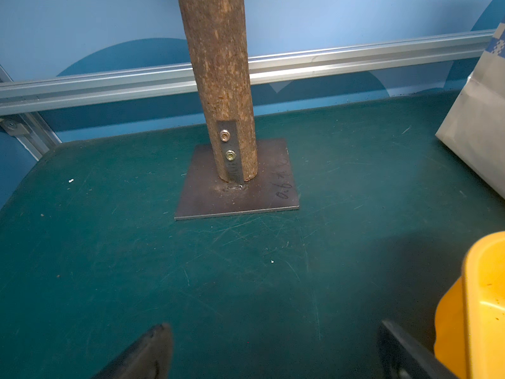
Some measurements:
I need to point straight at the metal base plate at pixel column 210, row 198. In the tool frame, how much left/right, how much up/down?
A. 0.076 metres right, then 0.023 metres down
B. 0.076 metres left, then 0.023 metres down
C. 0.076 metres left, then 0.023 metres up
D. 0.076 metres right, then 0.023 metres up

B

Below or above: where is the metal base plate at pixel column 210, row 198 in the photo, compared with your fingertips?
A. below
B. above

B

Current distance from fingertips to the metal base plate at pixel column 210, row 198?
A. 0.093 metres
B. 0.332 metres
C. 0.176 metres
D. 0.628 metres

C

